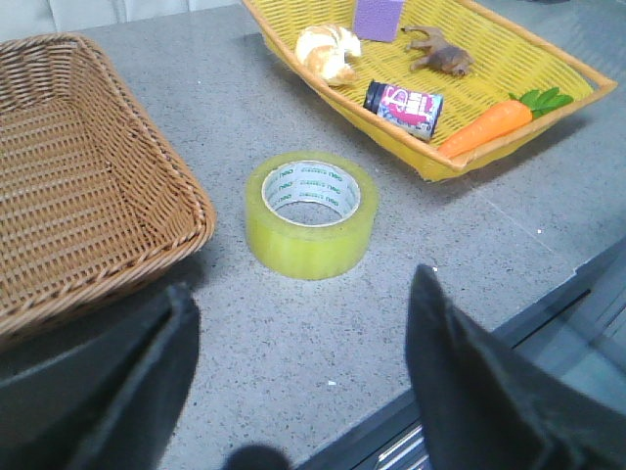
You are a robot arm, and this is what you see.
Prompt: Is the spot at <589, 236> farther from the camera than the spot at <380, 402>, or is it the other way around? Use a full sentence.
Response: Between the spot at <589, 236> and the spot at <380, 402>, the greater distance from the camera belongs to the spot at <589, 236>.

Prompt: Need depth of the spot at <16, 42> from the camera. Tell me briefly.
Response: The spot at <16, 42> sits 19 inches from the camera.

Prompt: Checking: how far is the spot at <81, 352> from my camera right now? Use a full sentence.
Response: Judging by eye, the spot at <81, 352> is 3 inches from the camera.

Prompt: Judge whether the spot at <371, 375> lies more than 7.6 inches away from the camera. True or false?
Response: True

